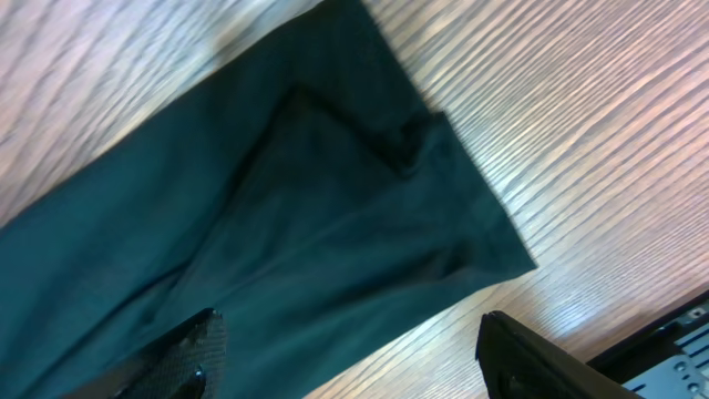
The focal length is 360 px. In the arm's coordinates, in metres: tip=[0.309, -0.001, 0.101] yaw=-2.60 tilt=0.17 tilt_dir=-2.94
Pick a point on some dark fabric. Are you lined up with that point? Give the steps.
Dark fabric: at (289, 206)
Going straight down, the gripper lands at: (319, 171)
Error right in the picture ≈ -0.017 m
Error up in the picture ≈ -0.019 m
Picture right, in the arm's axes = (cos(yaw), sin(yaw)) = (cos(-2.60), sin(-2.60)) = (-0.857, -0.516)
Picture up, in the arm's axes = (-sin(yaw), cos(yaw)) = (0.516, -0.857)
Move = error right · picture right + error up · picture up = -0.017 · (-0.857, -0.516) + (-0.019) · (0.516, -0.857) = (0.005, 0.025) m
Target = tip + move = (0.309, -0.001) + (0.005, 0.025) = (0.314, 0.024) m
Distance to move = √(0.005² + 0.025²) = 0.025 m
Lined up (within 0.02 m)? 0.025 ≥ 0.02, so no
